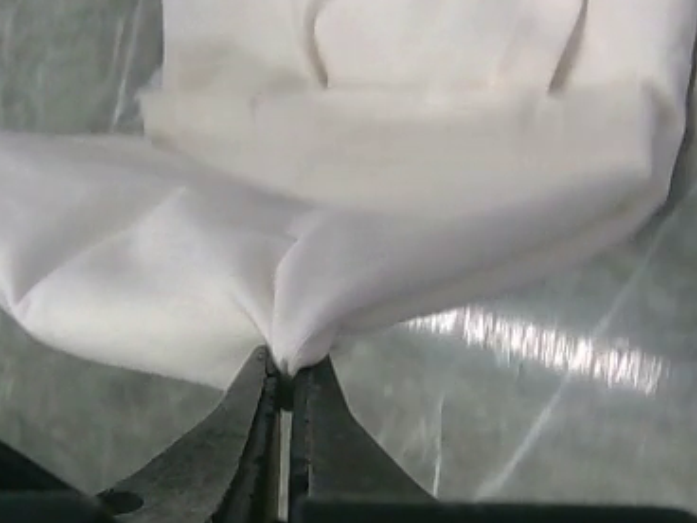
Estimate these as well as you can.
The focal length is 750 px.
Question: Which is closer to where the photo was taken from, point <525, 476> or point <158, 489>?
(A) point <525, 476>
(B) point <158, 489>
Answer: B

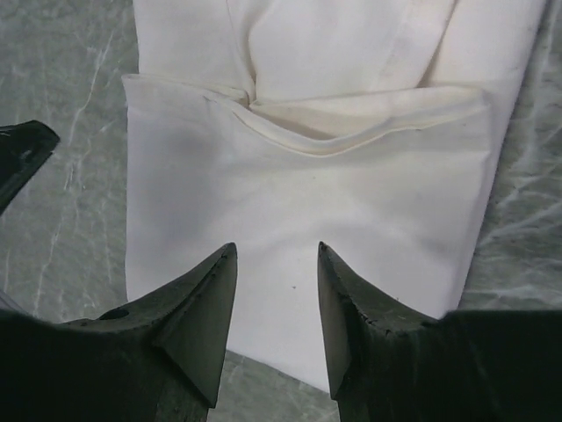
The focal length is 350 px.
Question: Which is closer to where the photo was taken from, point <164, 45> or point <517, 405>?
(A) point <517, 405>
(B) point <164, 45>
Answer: A

